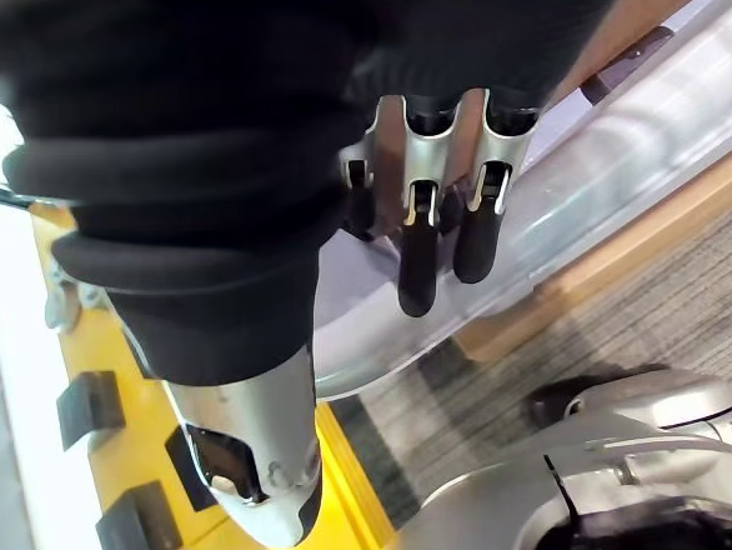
[request] Is the distance from the camera to pixel x=66, y=400 smaller than the distance from the camera to pixel x=9, y=513? Yes or no?
[reply] yes
[request] Work out how much farther pixel x=38, y=526 lies from the camera than pixel x=302, y=510 does.
[reply] about 69.7 centimeters
[request] Is pixel x=280, y=421 at less than 5 centimeters from the camera? Yes or no?
[reply] no
[request] What's the range from the camera to pixel x=225, y=280?
[reply] about 5.2 centimeters
